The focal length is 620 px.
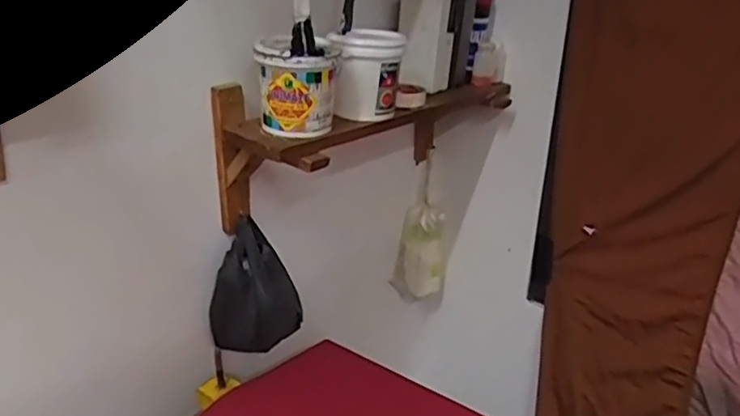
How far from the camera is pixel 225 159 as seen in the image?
1.000 metres

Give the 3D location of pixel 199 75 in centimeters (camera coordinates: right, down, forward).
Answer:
(-26.2, -20.3, 95.9)

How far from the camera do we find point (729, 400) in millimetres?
1157

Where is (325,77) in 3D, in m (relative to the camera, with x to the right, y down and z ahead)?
(-0.062, -0.185, 0.882)

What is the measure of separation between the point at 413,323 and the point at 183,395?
0.651 meters

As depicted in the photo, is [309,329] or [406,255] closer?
[406,255]

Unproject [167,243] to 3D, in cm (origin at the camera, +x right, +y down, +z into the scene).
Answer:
(-34.3, 6.0, 106.1)

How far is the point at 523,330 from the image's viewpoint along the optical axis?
142.8cm

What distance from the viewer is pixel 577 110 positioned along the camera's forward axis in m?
1.180

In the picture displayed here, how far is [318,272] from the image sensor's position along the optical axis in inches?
64.47

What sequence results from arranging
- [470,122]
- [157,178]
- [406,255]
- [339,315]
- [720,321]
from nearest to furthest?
[157,178], [720,321], [470,122], [406,255], [339,315]

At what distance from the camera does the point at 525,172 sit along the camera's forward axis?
1313 millimetres

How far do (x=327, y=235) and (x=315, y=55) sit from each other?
79.9 centimetres

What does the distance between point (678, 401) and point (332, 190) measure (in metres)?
0.877

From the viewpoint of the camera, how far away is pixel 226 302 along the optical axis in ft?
3.534

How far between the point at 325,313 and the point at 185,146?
30.45 inches

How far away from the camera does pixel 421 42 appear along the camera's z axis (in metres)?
1.156

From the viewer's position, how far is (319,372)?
3.396 ft

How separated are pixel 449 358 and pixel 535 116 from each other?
65.8cm

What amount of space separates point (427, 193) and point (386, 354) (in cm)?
45.9

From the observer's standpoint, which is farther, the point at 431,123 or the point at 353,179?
the point at 353,179

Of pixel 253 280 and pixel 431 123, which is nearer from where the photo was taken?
pixel 253 280

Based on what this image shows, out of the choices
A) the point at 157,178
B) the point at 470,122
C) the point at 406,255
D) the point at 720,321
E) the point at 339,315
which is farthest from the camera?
the point at 339,315
